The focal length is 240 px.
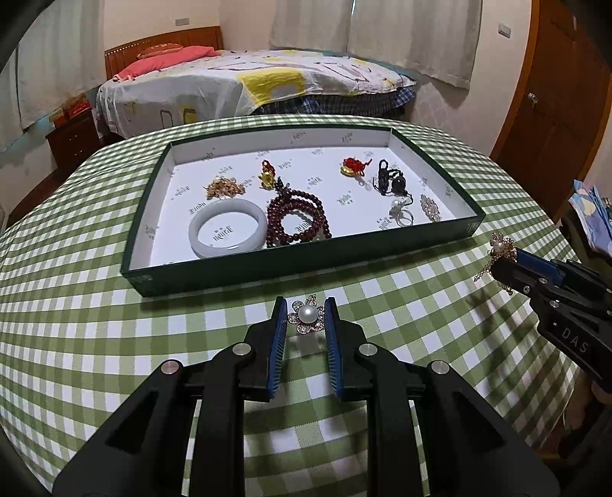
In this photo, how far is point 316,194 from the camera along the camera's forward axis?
0.240 meters

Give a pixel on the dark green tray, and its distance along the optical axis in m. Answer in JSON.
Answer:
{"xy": [291, 268], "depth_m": 0.167}

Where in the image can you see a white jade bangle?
[228, 228]

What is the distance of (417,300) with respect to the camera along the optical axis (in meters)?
0.166

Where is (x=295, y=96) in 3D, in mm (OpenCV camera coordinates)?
(-31, -410, 553)

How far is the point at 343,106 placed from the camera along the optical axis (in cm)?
77.7

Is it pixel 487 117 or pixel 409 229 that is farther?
pixel 487 117

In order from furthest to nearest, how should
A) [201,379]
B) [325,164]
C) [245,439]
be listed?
[325,164]
[245,439]
[201,379]

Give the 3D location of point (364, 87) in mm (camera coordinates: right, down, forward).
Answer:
(247, -678, 819)

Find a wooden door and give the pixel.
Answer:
[555, 96]

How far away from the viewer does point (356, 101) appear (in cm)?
83.4

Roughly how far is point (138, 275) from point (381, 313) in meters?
0.170

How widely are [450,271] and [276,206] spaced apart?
0.171 m

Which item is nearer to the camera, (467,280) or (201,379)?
(201,379)

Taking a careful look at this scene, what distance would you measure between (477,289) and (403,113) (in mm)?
1728

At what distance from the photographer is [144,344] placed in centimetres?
12.4

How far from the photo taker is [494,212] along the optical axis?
265 millimetres

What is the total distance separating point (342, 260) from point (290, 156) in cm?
17.6

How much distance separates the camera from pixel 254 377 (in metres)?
0.068

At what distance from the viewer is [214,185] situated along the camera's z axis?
0.226 metres
